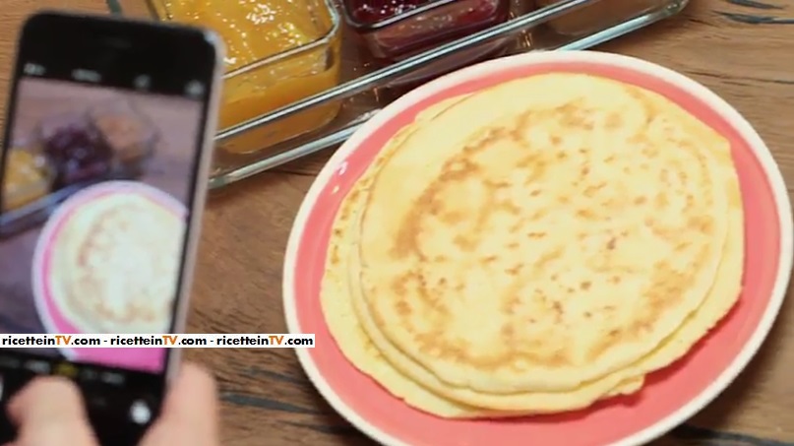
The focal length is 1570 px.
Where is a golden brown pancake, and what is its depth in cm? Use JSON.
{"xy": [508, 240], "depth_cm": 65.7}
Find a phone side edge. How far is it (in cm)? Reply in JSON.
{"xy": [198, 207], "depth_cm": 59.6}
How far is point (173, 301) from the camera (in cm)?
58.8
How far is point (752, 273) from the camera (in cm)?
64.4
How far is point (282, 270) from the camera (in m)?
0.709
